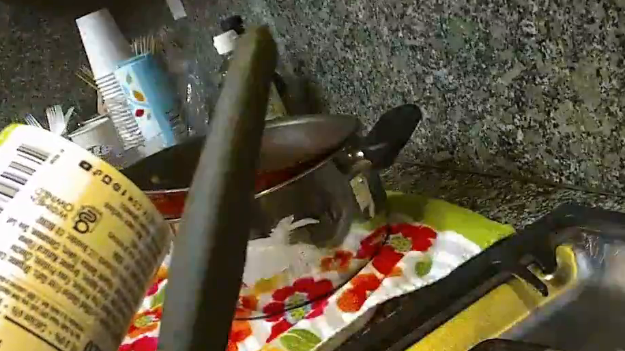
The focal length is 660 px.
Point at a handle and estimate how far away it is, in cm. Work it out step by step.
Pixel: (211, 269)
Opposite edges: (170, 264), (240, 277)
Apparent size = √((240 − 170)² + (277 − 264)²) = 71 px
True size ≈ 1.8 cm
Distance = focal length × true size / apparent size = 660 × 1.8 / 71 = 16.7 cm
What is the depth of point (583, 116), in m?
0.509
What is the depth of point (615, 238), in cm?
41.8
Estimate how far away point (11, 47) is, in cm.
144.7
